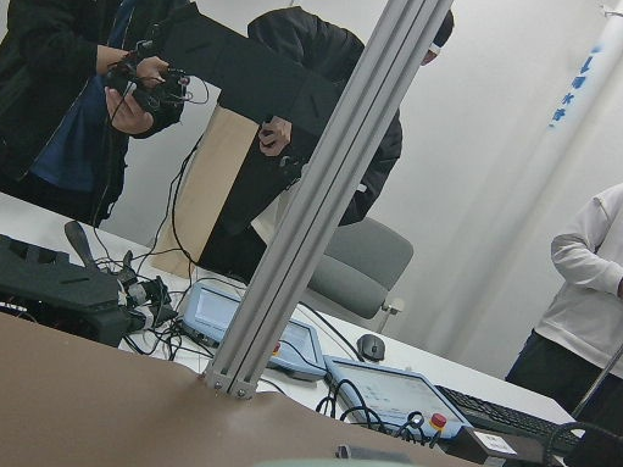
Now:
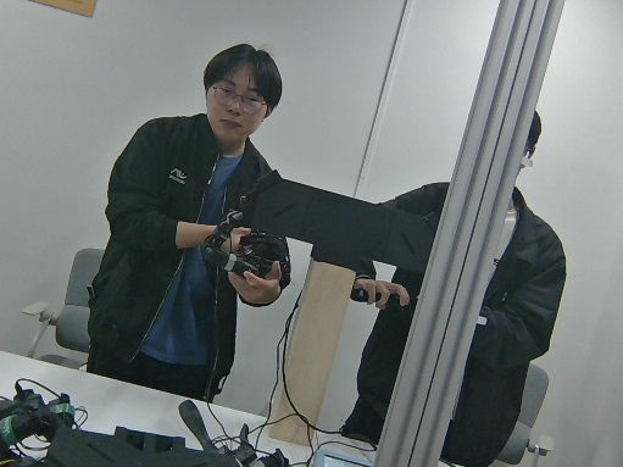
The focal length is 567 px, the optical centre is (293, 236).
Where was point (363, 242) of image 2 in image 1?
[271, 96]
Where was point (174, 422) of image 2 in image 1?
[59, 239]
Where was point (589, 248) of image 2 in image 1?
[478, 141]
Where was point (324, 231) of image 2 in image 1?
[235, 78]
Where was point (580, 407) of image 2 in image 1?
[434, 279]
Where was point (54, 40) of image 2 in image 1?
out of view
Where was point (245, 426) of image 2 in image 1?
[129, 252]
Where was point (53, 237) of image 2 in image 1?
out of view
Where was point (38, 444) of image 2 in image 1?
out of view
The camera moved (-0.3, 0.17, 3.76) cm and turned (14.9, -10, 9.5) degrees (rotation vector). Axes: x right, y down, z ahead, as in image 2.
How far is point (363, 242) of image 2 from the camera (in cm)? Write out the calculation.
In image 1: (271, 96)
Lens distortion: small
Corrected for the turn = (271, 96) rotated by (-14.9, 10, -9.5) degrees = (359, 243)
Disparity in x = 359 - 363 = -4 px, too small to triangulate
Estimated depth ~ 121.0 cm
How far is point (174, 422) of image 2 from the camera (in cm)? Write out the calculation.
In image 1: (59, 239)
Lens distortion: small
Corrected for the turn = (59, 239) rotated by (-14.9, 10, -9.5) degrees = (176, 416)
Disparity in y = 416 - 422 = -6 px, too small to triangulate
Estimated depth ~ 117.3 cm
